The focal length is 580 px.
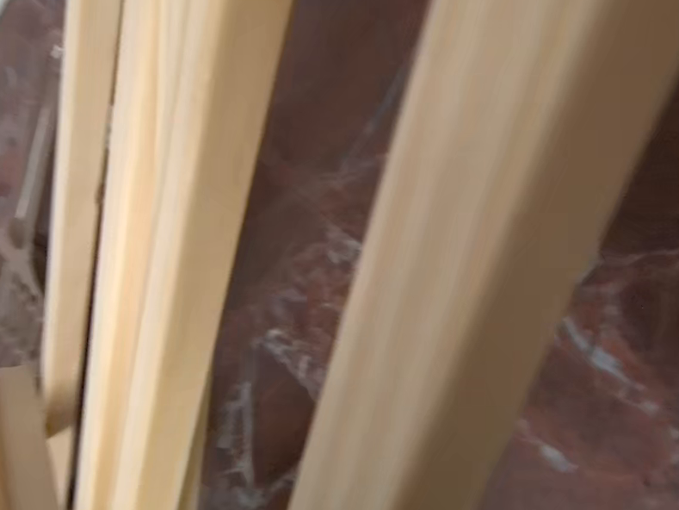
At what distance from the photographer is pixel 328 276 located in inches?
7.16

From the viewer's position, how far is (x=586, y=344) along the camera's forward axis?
13.9 cm

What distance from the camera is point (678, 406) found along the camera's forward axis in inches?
5.09

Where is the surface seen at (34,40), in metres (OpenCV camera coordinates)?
(-0.155, -0.101, 0.281)

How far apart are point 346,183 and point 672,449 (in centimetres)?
10.2

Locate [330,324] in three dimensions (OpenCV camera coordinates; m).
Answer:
(-0.004, 0.020, 0.182)

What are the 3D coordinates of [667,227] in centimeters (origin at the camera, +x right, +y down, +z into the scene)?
(6.9, -0.6, 12.8)

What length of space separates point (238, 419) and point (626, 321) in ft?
0.433

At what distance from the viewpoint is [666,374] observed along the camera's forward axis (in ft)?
0.427

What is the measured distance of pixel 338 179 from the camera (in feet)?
0.580

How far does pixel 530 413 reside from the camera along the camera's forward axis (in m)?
0.148

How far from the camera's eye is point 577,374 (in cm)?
14.1

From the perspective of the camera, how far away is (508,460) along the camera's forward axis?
0.152 metres

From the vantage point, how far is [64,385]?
0.759 feet
